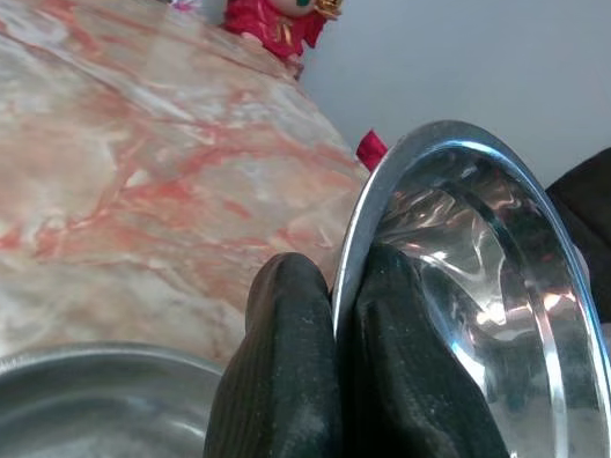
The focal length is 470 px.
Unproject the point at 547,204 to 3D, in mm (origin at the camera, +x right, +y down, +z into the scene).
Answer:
(82, -8, 160)

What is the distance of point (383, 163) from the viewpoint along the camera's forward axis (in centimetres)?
9.6

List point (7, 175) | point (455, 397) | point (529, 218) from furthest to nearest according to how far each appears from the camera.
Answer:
point (7, 175)
point (529, 218)
point (455, 397)

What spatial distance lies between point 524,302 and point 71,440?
0.177 meters

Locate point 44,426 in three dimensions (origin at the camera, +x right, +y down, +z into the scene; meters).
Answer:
(-0.093, 0.071, 0.162)

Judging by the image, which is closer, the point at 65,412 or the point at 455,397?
the point at 455,397

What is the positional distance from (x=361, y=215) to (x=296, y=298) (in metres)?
0.023

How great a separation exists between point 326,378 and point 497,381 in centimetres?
13.9

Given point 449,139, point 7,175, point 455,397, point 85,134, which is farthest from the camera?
point 85,134

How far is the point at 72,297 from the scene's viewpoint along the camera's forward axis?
234 mm

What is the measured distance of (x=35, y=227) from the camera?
25.7 centimetres

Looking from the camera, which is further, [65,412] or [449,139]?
[65,412]

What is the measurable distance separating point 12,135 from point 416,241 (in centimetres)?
28.3

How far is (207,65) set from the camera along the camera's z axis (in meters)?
0.623

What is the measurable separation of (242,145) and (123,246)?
0.230m

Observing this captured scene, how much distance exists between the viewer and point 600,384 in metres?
0.168

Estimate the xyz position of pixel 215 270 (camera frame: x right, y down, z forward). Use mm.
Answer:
(-60, 27, 308)

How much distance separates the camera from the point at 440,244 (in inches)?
6.50

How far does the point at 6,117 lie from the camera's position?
0.320m

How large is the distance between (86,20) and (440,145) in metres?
0.544

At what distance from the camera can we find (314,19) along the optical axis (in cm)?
128.9

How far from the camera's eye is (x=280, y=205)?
425 mm
